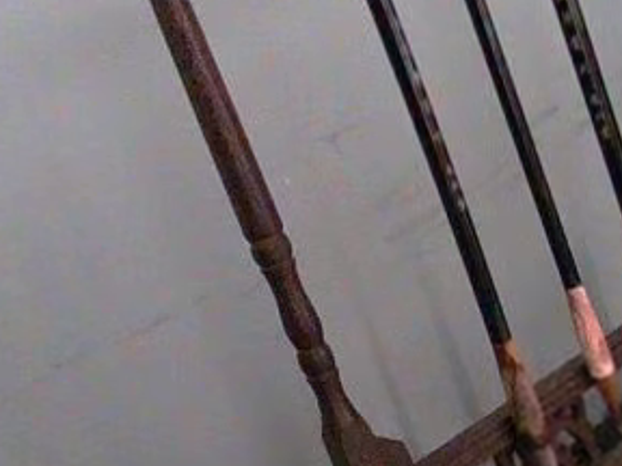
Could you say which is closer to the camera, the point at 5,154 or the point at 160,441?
the point at 5,154

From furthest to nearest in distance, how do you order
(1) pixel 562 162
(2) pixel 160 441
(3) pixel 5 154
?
(1) pixel 562 162 → (2) pixel 160 441 → (3) pixel 5 154

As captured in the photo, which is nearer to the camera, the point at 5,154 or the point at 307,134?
the point at 5,154

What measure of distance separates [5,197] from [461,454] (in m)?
0.207

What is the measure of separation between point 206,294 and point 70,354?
0.067m

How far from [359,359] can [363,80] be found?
13.5 cm

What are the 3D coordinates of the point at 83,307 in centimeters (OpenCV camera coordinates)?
(-10.0, 3.3, 36.4)

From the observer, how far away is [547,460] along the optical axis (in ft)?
0.988

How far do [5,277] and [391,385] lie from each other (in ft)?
0.654

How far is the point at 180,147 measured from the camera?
0.375m

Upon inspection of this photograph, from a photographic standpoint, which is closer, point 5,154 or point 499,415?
point 499,415

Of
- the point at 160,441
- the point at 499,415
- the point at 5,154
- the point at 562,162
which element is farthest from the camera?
the point at 562,162

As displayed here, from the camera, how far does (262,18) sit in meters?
0.384

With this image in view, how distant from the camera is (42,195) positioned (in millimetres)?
352

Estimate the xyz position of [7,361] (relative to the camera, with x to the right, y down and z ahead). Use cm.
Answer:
(-13.0, 5.5, 35.3)

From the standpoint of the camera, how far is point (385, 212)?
1.387ft

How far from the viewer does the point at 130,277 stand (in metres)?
0.372

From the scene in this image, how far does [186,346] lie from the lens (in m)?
0.386

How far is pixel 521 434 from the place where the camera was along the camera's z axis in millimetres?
300

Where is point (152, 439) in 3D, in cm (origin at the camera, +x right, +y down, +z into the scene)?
(-7.4, 9.5, 38.4)

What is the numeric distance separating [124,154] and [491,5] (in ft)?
0.646

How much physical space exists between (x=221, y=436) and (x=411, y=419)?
10.5cm

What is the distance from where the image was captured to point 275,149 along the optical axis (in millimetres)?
394
